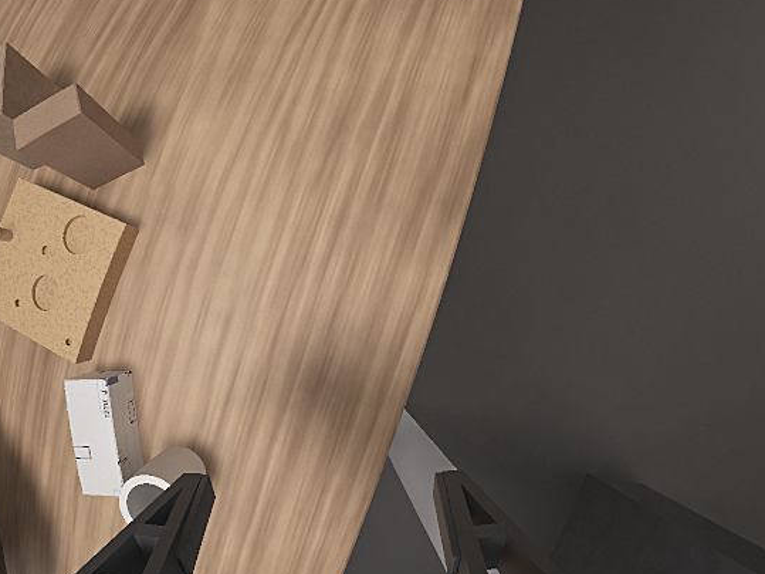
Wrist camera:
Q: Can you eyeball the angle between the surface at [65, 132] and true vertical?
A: Around 0 deg
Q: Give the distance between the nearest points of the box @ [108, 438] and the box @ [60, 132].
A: Around 11.3 centimetres
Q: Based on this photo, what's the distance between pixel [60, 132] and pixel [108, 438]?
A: Around 15.9 centimetres
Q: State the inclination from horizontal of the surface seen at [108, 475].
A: Around 0 deg
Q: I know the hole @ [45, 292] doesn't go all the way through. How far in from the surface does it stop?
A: Around 0.4 centimetres
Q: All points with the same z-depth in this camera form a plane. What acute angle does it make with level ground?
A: Around 9 deg
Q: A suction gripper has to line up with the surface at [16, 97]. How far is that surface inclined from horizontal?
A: Around 90 deg
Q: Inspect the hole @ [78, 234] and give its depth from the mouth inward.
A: Around 0.4 centimetres
